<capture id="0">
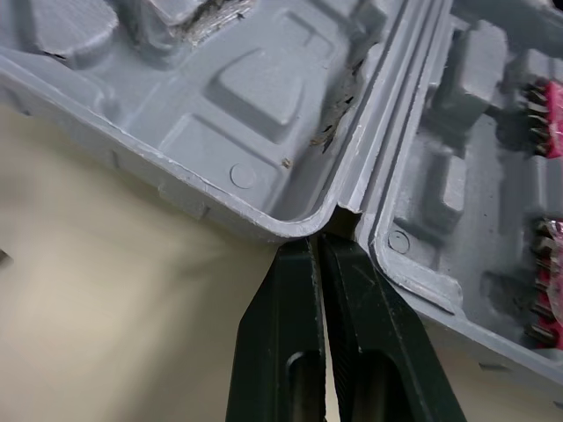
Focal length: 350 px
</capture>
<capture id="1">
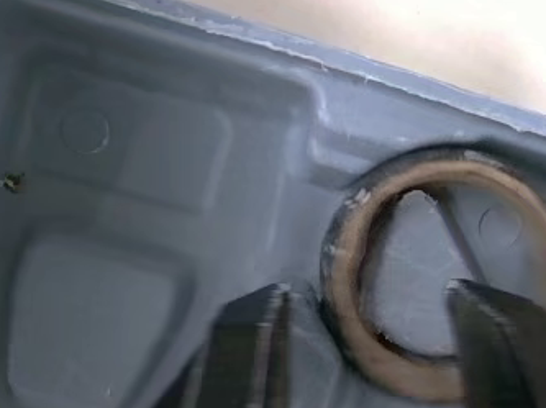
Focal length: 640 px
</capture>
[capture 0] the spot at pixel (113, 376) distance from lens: 3.3 inches
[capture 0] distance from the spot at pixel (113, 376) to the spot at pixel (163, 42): 3.7 inches
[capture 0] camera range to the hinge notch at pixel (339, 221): 3.5 inches
